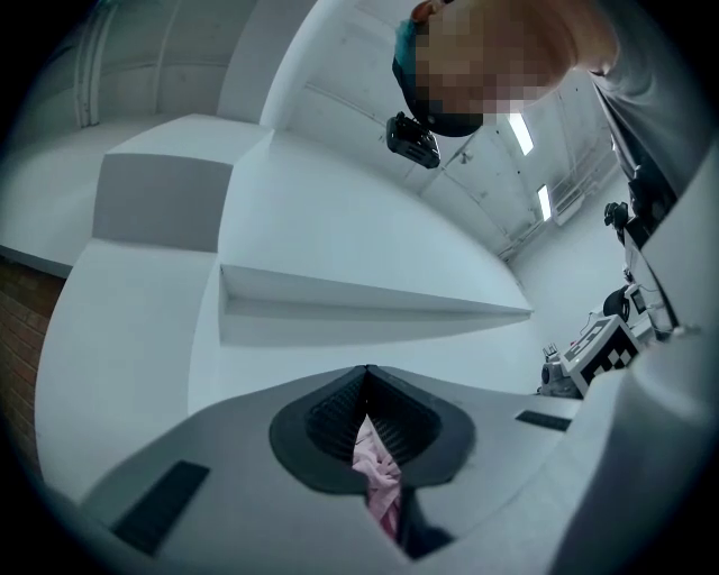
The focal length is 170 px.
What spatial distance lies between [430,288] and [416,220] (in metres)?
0.697

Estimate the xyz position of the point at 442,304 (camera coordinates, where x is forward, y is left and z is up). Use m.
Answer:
(0.849, -0.425, -0.099)

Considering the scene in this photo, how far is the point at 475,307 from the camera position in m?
1.071

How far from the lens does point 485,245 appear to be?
292.6cm

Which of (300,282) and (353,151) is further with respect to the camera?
(353,151)

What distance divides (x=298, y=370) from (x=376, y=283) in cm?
36.0

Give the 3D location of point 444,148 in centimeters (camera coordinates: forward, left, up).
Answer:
(145.3, -90.4, 151.3)

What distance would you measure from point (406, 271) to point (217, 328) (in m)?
0.676

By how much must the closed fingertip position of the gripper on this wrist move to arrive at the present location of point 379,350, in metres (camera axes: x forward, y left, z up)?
(0.498, -0.056, -0.188)

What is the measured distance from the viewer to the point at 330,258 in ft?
1.690

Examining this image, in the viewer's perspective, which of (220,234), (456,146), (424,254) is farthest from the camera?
(456,146)

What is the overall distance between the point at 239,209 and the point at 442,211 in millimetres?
2406

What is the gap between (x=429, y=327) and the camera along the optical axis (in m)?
0.831

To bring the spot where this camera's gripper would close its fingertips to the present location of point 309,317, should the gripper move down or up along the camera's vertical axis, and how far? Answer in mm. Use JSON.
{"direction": "down", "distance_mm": 50}

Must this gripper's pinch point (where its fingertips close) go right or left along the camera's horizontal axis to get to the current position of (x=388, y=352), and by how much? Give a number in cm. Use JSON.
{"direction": "right", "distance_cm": 9.3}

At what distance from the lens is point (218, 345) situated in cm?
34.8

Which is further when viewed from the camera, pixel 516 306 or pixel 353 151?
pixel 516 306

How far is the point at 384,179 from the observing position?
4.930ft

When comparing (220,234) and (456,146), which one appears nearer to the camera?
(220,234)

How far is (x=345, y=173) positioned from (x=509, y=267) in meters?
4.611

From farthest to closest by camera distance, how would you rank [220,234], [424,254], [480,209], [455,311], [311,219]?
1. [480,209]
2. [455,311]
3. [424,254]
4. [311,219]
5. [220,234]

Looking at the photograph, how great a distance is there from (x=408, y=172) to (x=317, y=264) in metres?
1.846

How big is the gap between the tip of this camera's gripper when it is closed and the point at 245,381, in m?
0.434

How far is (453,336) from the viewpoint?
0.897 m

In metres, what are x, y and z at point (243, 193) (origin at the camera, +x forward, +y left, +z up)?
(0.402, 0.348, 0.272)

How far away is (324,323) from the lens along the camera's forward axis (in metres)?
0.559

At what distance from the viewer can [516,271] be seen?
339.5 cm
